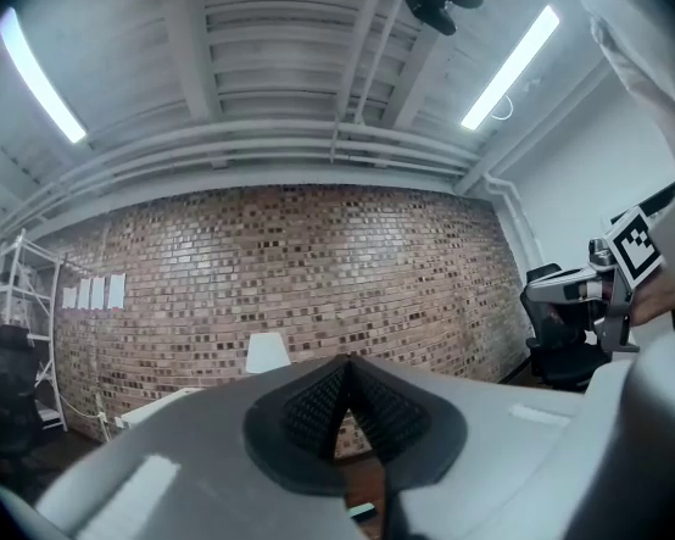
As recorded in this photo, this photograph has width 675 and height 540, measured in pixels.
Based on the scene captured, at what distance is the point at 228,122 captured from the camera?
1.036m

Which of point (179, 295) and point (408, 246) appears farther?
point (408, 246)

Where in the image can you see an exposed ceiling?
(273, 65)

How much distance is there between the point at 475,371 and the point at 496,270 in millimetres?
1242

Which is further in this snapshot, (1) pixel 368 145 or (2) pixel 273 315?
(1) pixel 368 145

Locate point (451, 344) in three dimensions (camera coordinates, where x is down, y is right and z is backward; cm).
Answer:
(67.9, 101.8, -142.3)

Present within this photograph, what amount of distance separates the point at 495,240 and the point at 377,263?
1876 mm

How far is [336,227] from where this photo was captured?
153.8 cm

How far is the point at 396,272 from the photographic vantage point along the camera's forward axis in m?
1.521

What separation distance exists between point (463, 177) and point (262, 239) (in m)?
2.454

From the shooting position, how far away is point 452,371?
53.05 inches

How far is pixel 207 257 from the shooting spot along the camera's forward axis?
125.2 cm

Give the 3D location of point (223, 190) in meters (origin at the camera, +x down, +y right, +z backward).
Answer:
(-0.710, -1.038, -1.439)

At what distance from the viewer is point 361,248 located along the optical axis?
1.525 m

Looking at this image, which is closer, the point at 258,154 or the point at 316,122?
the point at 316,122

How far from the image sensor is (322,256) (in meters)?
1.434

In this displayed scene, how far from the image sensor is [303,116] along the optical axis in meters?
1.471

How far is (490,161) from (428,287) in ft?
5.595
